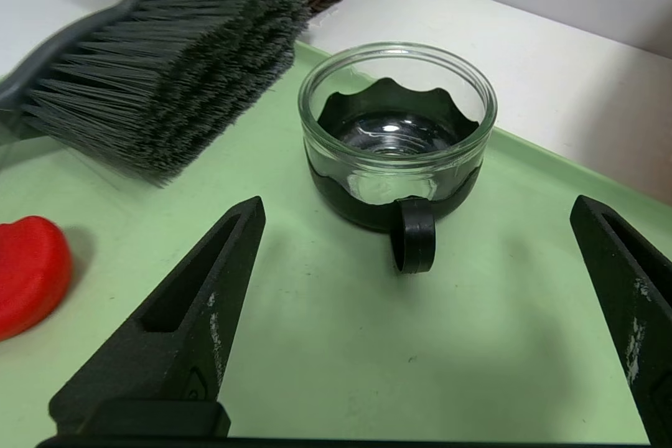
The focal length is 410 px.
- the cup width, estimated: 0.082 metres.
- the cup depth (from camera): 0.193 metres.
